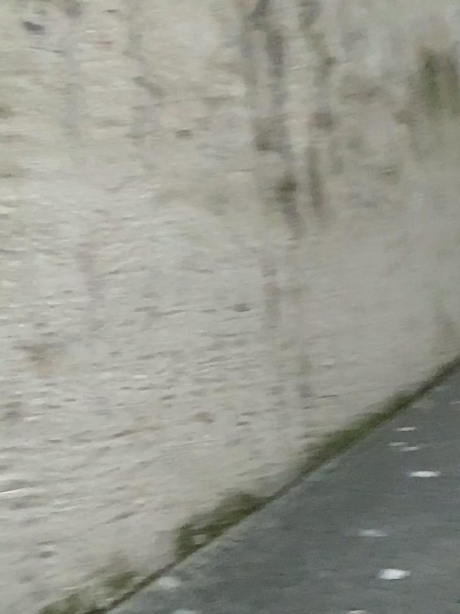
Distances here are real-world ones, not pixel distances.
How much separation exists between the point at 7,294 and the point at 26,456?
56 centimetres

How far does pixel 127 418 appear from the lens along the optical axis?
323cm

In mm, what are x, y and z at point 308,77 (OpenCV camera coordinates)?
(463, -1354, 4981)

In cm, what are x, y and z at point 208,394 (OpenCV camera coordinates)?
(-10, 40, 374)

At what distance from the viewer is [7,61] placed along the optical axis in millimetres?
2901

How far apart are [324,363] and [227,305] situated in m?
1.08

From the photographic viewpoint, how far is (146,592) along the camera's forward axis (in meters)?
3.19

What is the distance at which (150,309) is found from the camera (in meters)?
3.45

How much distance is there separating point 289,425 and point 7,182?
2.17 meters

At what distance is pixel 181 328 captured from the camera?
3.62m

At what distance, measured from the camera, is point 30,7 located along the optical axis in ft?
9.94

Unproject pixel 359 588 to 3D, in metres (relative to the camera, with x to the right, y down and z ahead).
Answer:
(0.50, 1.09, 3.17)

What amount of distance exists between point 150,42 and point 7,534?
2.20 meters

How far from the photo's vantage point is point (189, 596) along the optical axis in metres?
3.15

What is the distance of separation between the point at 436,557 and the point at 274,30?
2910mm

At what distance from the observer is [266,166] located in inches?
175

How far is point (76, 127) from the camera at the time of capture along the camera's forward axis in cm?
319
